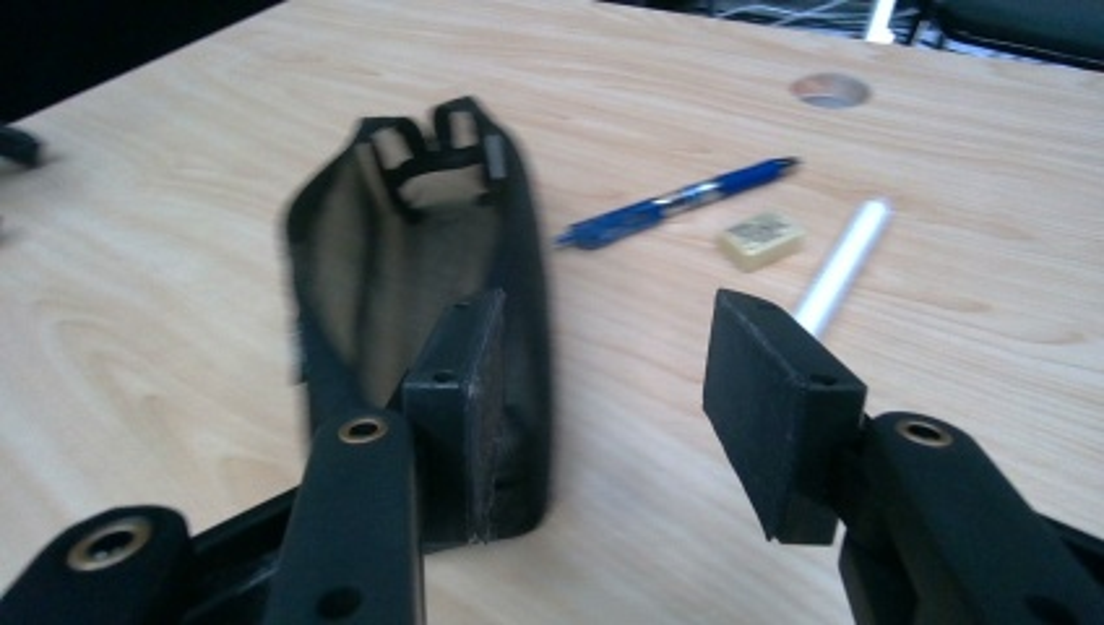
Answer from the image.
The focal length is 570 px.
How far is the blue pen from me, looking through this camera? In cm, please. 28.6
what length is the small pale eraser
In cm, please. 3.5
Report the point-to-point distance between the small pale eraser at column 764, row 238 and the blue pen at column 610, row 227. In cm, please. 7.3
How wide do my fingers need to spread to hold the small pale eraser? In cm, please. 2.3
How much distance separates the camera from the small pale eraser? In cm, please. 26.4
